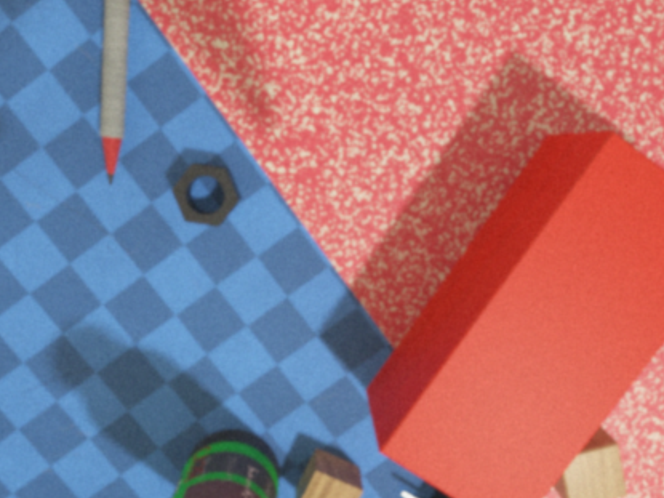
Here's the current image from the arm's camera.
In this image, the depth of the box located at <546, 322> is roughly two hundred fifty millimetres.
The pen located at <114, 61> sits two hundred ninety millimetres from the camera.
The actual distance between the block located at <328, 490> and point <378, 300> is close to ninety-one millimetres.
